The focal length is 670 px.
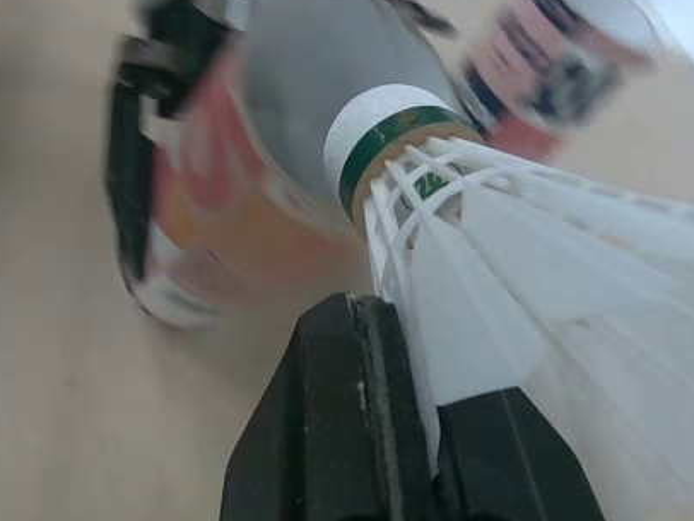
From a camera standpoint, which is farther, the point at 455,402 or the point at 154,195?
the point at 154,195

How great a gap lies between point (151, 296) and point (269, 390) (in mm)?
182

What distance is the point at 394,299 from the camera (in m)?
0.084

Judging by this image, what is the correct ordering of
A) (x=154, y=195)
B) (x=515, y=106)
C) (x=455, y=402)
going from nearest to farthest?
(x=455, y=402), (x=154, y=195), (x=515, y=106)

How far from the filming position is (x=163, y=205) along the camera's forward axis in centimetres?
20.6

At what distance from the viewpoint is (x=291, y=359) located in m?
0.072

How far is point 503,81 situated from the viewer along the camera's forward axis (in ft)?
1.091

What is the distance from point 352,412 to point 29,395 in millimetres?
200

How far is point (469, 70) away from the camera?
0.350 metres

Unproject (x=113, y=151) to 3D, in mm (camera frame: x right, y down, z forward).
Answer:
(-77, -36, 217)

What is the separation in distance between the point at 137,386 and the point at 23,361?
4.1 centimetres

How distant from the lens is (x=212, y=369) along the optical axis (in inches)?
10.54

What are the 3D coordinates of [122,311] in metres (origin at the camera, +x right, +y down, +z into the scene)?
(-0.089, 0.020, 0.262)

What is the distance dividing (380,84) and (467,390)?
70 mm

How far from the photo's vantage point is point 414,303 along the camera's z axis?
0.265 feet

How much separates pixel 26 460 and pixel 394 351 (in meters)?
0.190

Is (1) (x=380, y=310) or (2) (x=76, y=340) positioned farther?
(2) (x=76, y=340)

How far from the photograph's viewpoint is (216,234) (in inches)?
7.38

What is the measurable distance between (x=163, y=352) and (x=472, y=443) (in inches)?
8.48

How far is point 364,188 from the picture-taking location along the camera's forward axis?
0.363 ft

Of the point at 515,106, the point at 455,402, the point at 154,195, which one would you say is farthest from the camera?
the point at 515,106

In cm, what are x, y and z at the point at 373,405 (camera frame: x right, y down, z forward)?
(0.2, 1.4, 6.5)

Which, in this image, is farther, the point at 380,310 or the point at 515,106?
the point at 515,106
